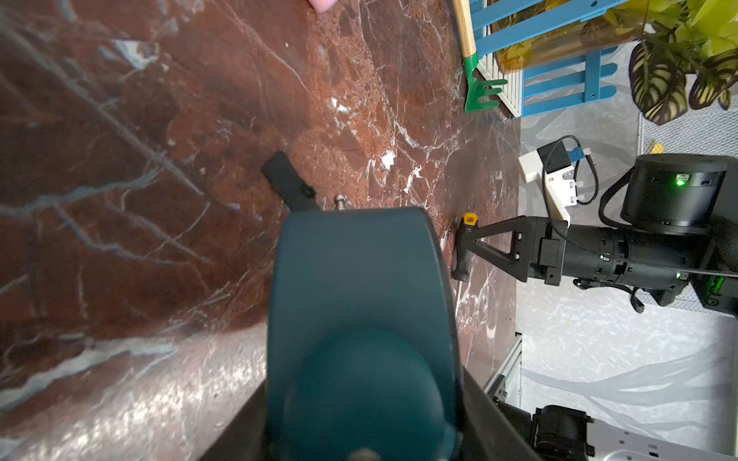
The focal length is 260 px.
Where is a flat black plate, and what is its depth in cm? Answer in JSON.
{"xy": [289, 186], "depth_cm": 15.8}
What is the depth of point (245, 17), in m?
0.136
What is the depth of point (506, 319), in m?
0.596
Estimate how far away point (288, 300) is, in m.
0.076
